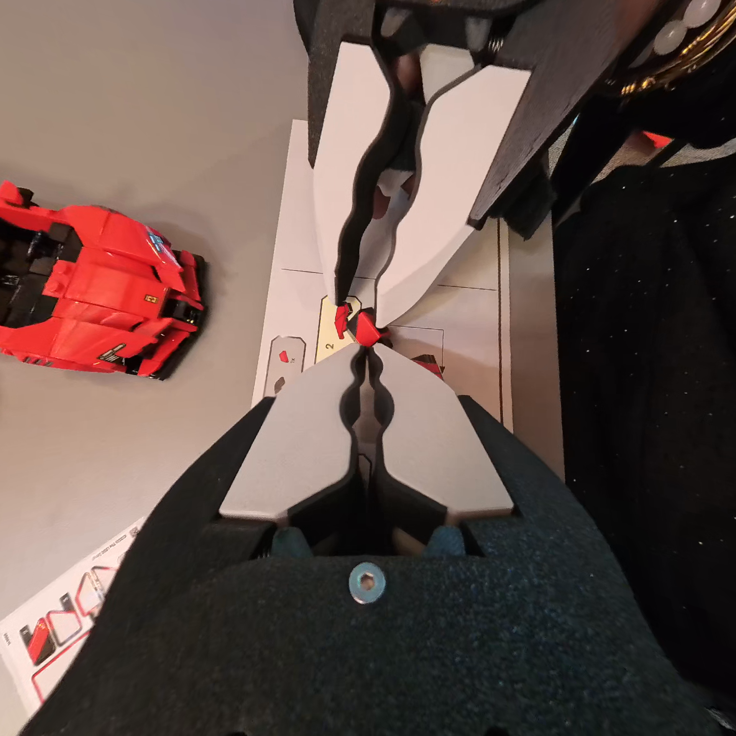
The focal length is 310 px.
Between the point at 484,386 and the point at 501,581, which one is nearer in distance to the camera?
the point at 501,581

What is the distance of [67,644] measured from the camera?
121 millimetres

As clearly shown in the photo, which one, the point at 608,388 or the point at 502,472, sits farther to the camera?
the point at 608,388

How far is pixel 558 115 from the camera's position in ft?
0.277

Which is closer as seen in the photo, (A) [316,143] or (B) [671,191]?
(A) [316,143]

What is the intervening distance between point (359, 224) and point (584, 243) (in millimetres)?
139

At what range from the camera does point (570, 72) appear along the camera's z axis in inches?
3.19

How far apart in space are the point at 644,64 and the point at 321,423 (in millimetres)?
205

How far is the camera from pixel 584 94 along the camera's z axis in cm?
8.1

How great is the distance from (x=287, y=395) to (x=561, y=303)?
0.160 meters

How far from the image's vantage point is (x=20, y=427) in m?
0.137

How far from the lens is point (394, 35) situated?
0.100 metres

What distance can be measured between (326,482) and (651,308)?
0.643 ft

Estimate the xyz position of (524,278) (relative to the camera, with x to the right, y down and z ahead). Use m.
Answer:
(0.085, -0.048, 0.167)

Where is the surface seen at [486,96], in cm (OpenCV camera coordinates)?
(3.5, -8.0, 9.1)

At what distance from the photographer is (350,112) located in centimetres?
11.2

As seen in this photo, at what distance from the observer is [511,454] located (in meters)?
0.076

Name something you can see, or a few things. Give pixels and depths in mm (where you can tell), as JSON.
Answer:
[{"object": "open instruction booklet", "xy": [294, 207], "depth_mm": 168}, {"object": "bead bracelet", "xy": [677, 32]}]
